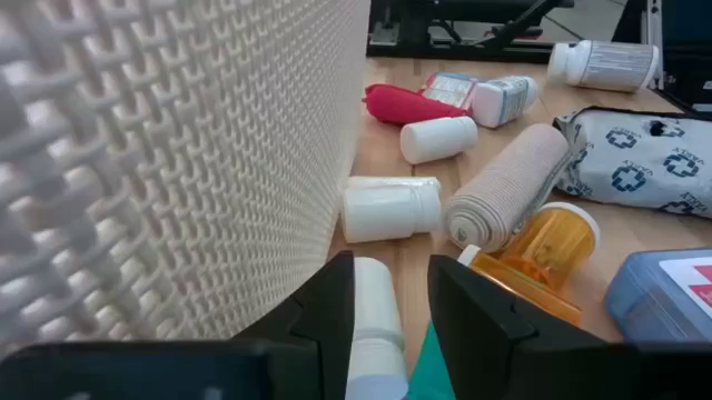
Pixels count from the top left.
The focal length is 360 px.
As seen in the photo, which lies farther from the camera: point (x=492, y=83) or point (x=405, y=241)?
1) point (x=405, y=241)
2) point (x=492, y=83)
Answer: 2
What is the true 3D distance from point (x=325, y=385) to point (x=405, y=241)?
1) 8.1 inches
2) 17.6 inches
Answer: 1
In this picture, how far from the camera is point (x=522, y=23)?
1) 11.2 inches
2) 5.1 inches
3) 24.5 inches
Answer: 3
Report the depth value at point (x=171, y=336).
1) 2.9 inches
2) 5.0 inches
Answer: 1
For this image, determine the depth of point (x=500, y=331).
1) 1.5 inches
2) 2.5 inches
Answer: 2
